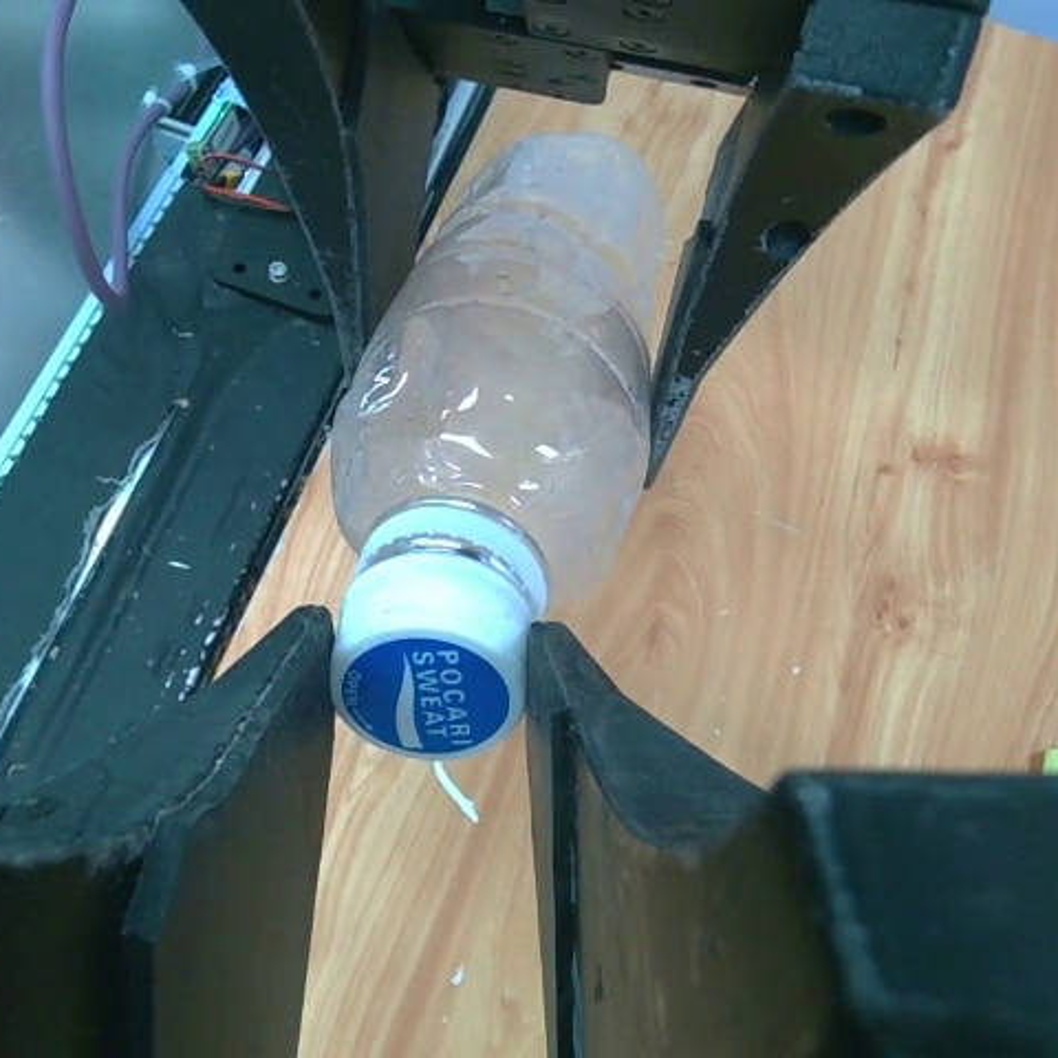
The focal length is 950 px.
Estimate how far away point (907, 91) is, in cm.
11.6
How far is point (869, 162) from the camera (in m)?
0.131
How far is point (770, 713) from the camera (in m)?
0.412
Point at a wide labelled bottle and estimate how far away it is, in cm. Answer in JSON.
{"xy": [488, 441], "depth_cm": 16.7}
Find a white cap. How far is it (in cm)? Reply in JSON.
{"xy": [441, 605], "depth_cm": 13.3}
